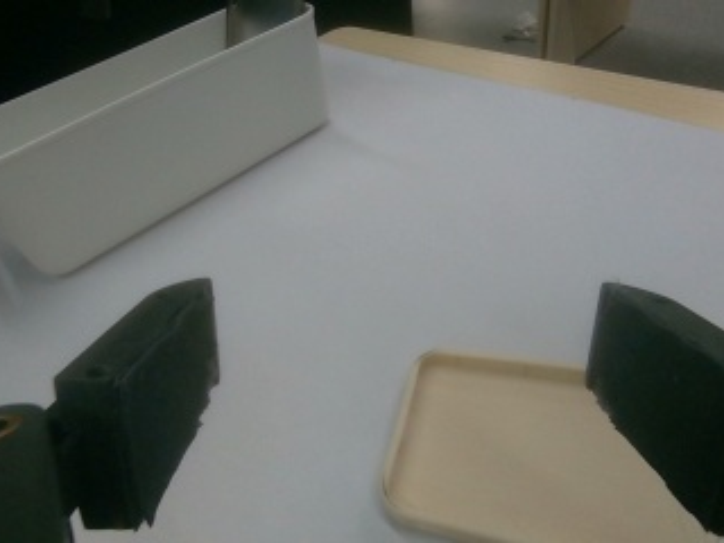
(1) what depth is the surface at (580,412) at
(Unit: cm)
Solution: 21.4
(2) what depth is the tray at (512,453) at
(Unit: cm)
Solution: 20.7
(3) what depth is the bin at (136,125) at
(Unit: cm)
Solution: 32.8
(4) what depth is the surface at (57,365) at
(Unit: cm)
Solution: 28.8
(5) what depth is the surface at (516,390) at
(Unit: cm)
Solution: 22.7
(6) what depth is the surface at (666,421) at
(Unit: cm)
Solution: 7.7
